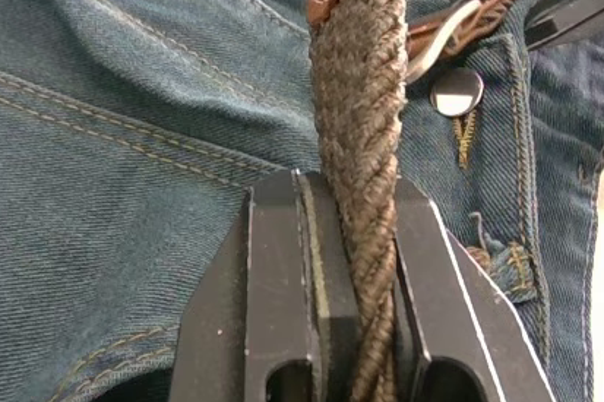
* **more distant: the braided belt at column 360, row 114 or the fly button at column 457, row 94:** fly button
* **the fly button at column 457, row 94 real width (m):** 0.018
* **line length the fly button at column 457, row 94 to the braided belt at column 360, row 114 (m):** 0.143
